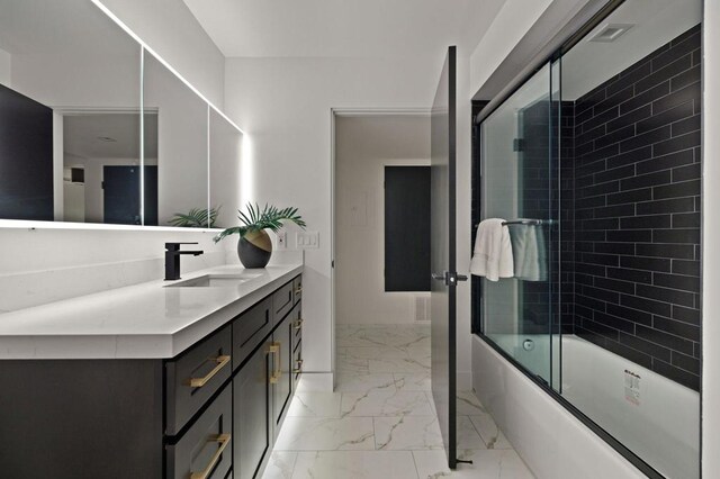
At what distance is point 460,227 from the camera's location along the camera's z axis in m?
2.58

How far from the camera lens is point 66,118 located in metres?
1.10

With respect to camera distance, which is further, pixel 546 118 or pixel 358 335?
pixel 358 335

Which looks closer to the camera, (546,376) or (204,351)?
(204,351)

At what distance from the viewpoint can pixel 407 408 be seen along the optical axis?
2.27 metres

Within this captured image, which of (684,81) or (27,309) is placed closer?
(27,309)

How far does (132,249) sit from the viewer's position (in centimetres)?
160

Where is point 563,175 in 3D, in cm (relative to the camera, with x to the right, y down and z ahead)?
(125, -39, 223)

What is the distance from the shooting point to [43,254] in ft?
3.73

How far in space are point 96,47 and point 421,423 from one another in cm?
228

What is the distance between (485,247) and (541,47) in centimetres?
114

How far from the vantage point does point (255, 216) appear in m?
2.59

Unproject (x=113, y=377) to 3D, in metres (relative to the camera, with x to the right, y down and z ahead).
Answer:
(-0.53, 0.30, 0.78)

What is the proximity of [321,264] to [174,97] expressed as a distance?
4.53ft

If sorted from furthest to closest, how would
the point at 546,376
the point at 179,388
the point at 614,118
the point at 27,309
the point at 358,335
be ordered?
the point at 358,335 > the point at 614,118 > the point at 546,376 > the point at 27,309 > the point at 179,388

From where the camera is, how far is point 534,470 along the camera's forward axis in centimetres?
162

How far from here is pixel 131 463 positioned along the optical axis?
2.55ft

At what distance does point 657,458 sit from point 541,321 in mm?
831

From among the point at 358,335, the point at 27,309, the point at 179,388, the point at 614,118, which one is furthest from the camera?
the point at 358,335

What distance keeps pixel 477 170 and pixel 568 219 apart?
0.68 meters

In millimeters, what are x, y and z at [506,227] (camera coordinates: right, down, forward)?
(913, -73, 2250)

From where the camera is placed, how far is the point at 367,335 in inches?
156

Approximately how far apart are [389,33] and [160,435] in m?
2.38
